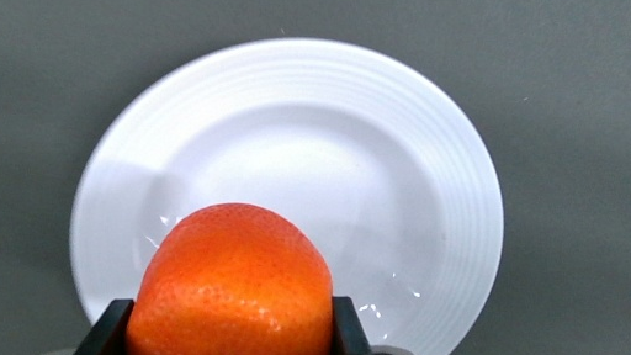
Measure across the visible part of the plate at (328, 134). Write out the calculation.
Actual size ~ 21.1 cm
Opposite edges: (88, 162), (501, 223)
Apparent size = sqrt((501 - 88)**2 + (223 - 162)**2) = 417 px
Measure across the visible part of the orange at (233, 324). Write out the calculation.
Actual size ~ 5.7 cm
Opposite edges: (133, 310), (330, 338)
Apparent size = sqrt((330 - 133)**2 + (338 - 310)**2) = 199 px
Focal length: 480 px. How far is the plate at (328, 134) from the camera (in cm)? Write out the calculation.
Distance from the camera = focal length * actual size / apparent size = 480 * 21.1 / 417 = 24.3 cm
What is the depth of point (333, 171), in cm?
25.7
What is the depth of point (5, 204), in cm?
26.4
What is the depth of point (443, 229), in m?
0.254
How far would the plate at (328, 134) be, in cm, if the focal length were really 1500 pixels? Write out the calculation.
Distance from the camera = focal length * actual size / apparent size = 1500 * 21.1 / 417 = 75.9 cm
